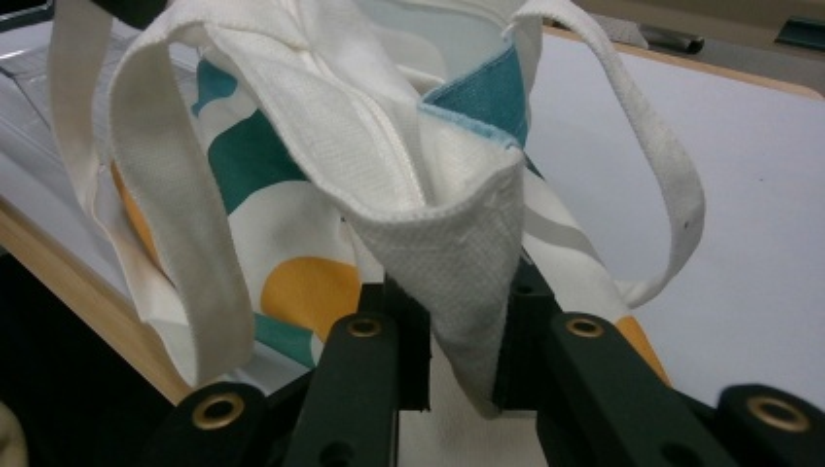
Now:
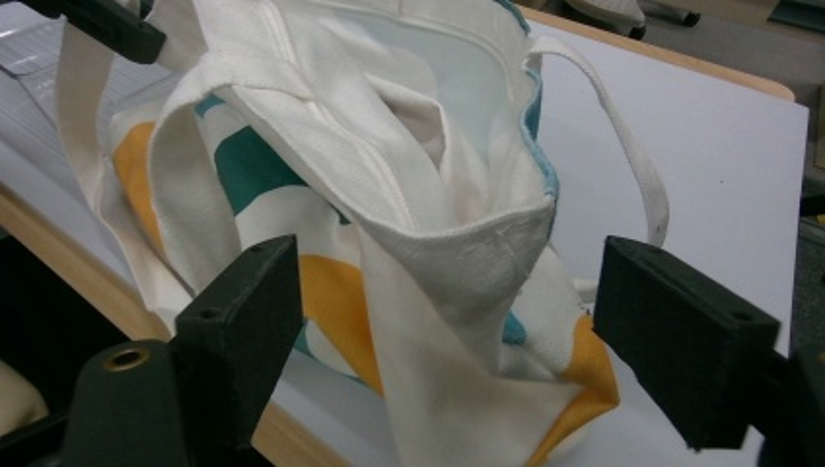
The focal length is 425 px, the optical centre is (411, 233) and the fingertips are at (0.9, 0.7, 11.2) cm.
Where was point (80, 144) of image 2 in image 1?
[74, 135]
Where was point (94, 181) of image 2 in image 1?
[87, 176]
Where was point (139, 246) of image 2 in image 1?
[133, 250]
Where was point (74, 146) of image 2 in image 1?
[68, 138]
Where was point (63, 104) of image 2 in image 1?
[55, 86]
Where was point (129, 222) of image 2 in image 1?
[124, 227]
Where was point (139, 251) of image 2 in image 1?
[133, 257]
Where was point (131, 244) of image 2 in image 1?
[125, 248]
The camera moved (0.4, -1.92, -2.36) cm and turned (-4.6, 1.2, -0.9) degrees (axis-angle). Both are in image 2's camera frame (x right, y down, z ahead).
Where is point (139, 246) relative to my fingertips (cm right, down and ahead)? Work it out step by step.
Same point in image 1: (133, 250)
Lens distortion: small
Corrected for the turn = (133, 250) rotated by (4.6, -1.2, 0.9) degrees = (120, 211)
Shift in y = 211 - 246 = -35 px
Pixels from centre = 211 - 233 = -22 px
Depth = (focal length * move down - pixels from centre * move ahead) / shift = (425 * (-1.92) - (-22) * (-2.36)) / (-35) = (-816 - 51.92) / (-35) = -867.92 / (-35) = 24.8 cm
Right of the camera ~ -16.1 cm
Down from the camera ~ 0.8 cm
Offset = (right, down, depth) - fingertips = (-16.1, 0.8, 24.8) - (0.9, 0.7, 11.2) = (-17.0, 0.1, 13.6) cm
Is that point where the fingertips would close? no
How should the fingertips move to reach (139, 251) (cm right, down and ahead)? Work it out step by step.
Same point in image 1: (133, 257)
Lens distortion: small
Corrected for the turn = (133, 257) rotated by (4.6, -1.2, 0.9) degrees = (120, 218)
Shift in y = 218 - 251 = -33 px
Pixels from centre = 218 - 233 = -15 px
Depth = (focal length * move down - pixels from centre * move ahead) / shift = (425 * (-1.92) - (-15) * (-2.36)) / (-33) = (-816 - 35.4) / (-33) = -851.4 / (-33) = 25.8 cm
Right of the camera ~ -16.7 cm
Down from the camera ~ 1.2 cm
Offset = (right, down, depth) - fingertips = (-16.7, 1.2, 25.8) - (0.9, 0.7, 11.2) = (-17.6, 0.5, 14.6) cm
Is that point where the fingertips would close? no
